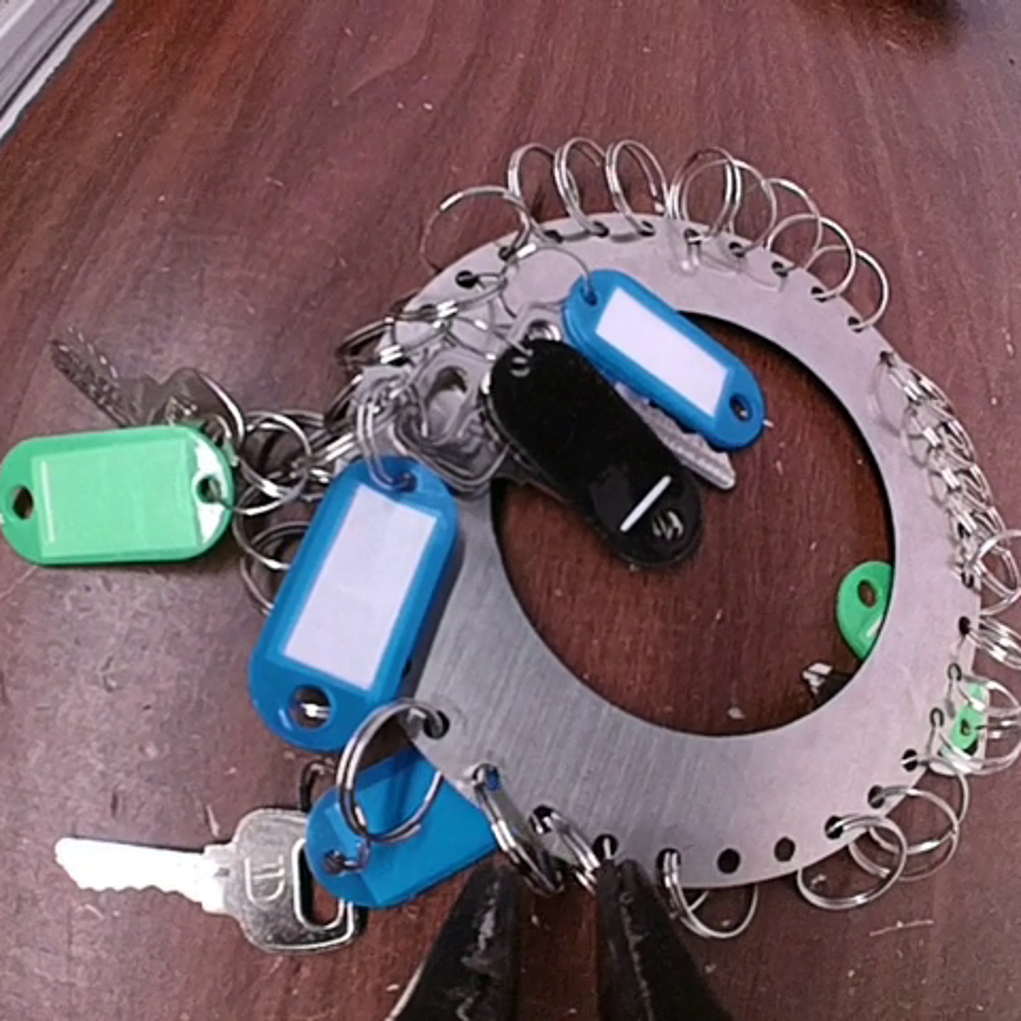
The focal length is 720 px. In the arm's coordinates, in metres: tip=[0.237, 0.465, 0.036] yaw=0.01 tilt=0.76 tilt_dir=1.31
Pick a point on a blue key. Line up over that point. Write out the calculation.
Blue key: at (456, 839)
Spot straight below the gripper: (539, 877)
Gap right in the image ≈ -0.013 m
Gap up in the image ≈ 0.006 m
Image right, in the arm's axes = (cos(yaw), sin(yaw)) = (cos(0.01), sin(0.01)) = (1.000, 0.010)
Image up, in the arm's axes = (-sin(yaw), cos(yaw)) = (-0.010, 1.000)
Move = gap right × image right + gap up × image up = -0.013 × (1.000, 0.010) + 0.006 × (-0.010, 1.000) = (-0.013, 0.006) m
New position = tip + move = (0.237, 0.465) + (-0.013, 0.006) = (0.224, 0.471) m
Length of the move = √((-0.013)² + 0.006²) = 0.014 m
Already lined up (within 0.02 m)? 0.014 < 0.02, so yes
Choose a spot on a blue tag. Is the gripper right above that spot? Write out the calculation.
Blue tag: at (645, 345)
Spot straight below the gripper: (539, 877)
Gap right in the image ≈ 0.022 m
Gap up in the image ≈ 0.094 m
Image right, in the arm's axes = (cos(yaw), sin(yaw)) = (cos(0.01), sin(0.01)) = (1.000, 0.010)
Image up, in the arm's axes = (-sin(yaw), cos(yaw)) = (-0.010, 1.000)
Move = gap right × image right + gap up × image up = 0.022 × (1.000, 0.010) + 0.094 × (-0.010, 1.000) = (0.021, 0.094) m
New position = tip + move = (0.237, 0.465) + (0.021, 0.094) = (0.258, 0.559) m
Length of the move = √(0.021² + 0.094²) = 0.096 m
Lined up (within 0.02 m)? 0.096 ≥ 0.02, so no
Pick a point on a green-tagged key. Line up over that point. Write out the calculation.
Green-tagged key: at (124, 494)
Spot straight below the gripper: (539, 877)
Gap right in the image ≈ -0.069 m
Gap up in the image ≈ 0.059 m
Image right, in the arm's axes = (cos(yaw), sin(yaw)) = (cos(0.01), sin(0.01)) = (1.000, 0.010)
Image up, in the arm's axes = (-sin(yaw), cos(yaw)) = (-0.010, 1.000)
Move = gap right × image right + gap up × image up = -0.069 × (1.000, 0.010) + 0.059 × (-0.010, 1.000) = (-0.070, 0.058) m
New position = tip + move = (0.237, 0.465) + (-0.070, 0.058) = (0.167, 0.523) m
Length of the move = √((-0.070)² + 0.058²) = 0.091 m
Already lined up (within 0.02 m)? 0.091 ≥ 0.02, so no
